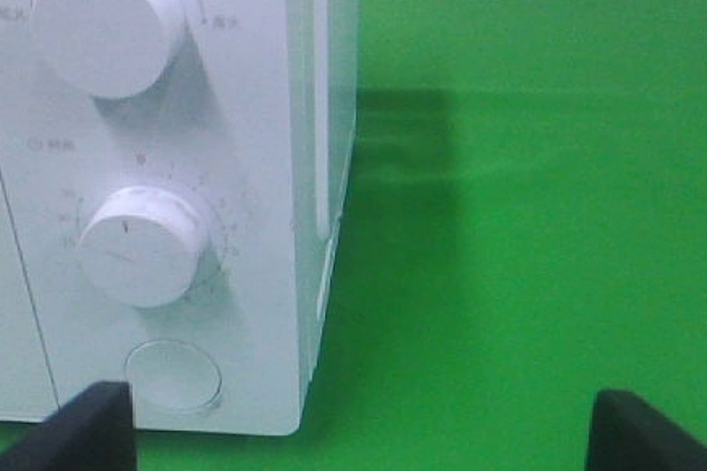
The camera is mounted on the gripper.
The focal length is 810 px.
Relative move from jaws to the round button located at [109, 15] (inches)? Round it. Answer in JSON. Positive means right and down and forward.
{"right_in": -3, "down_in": -2, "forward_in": 5}
